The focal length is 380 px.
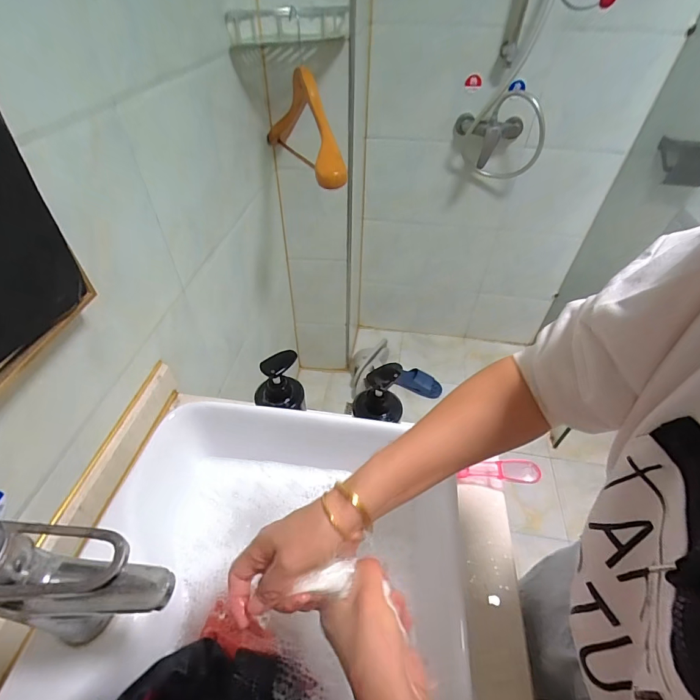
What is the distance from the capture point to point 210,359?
147.0cm

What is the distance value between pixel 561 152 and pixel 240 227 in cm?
108.8

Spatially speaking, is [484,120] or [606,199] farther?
[606,199]

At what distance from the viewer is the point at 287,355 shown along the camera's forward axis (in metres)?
0.520

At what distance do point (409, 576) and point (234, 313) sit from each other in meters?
1.175

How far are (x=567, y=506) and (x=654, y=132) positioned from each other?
127.0 centimetres

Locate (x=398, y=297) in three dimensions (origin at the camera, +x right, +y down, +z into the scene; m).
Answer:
(0.232, -0.253, 1.820)

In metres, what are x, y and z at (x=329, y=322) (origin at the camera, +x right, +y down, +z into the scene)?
(-0.084, -0.115, 1.571)

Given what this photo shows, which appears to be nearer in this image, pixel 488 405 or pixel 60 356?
pixel 488 405

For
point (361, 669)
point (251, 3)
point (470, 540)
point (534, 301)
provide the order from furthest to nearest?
point (534, 301), point (251, 3), point (470, 540), point (361, 669)

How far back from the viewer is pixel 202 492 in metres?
0.495

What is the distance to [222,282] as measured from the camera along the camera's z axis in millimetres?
1321

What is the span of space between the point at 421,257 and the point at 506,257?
14.01 inches

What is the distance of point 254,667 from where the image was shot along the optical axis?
14.74 inches

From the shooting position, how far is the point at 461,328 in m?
1.901

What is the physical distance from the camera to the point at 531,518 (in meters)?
1.290

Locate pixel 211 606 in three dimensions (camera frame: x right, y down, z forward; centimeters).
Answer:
(-15.1, 28.1, 41.6)

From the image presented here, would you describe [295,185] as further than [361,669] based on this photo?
Yes

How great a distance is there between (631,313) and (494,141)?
132.6cm

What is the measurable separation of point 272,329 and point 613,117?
136.9cm

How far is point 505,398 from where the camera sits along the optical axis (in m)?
0.314

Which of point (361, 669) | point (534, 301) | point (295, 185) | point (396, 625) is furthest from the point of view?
point (534, 301)

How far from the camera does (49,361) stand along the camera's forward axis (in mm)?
432
